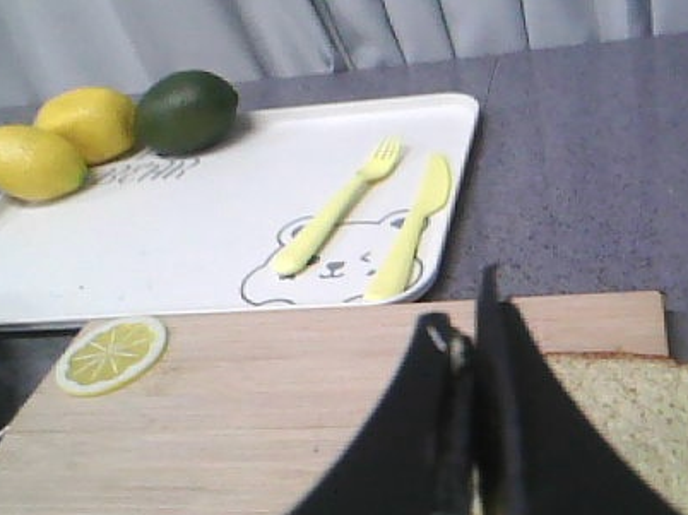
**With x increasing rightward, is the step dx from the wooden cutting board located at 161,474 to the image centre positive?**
yes

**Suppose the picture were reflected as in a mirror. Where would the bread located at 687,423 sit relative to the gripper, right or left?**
left

